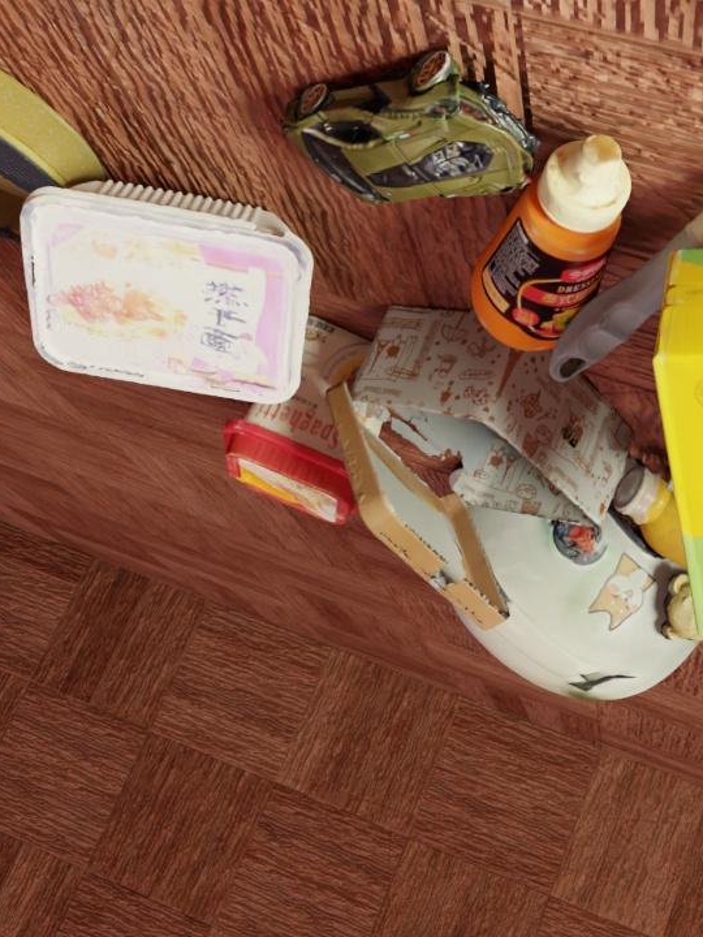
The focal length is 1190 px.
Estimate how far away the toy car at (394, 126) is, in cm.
57.9
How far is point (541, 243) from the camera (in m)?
0.555
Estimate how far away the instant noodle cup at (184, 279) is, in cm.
76.0
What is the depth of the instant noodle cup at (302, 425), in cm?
90.6
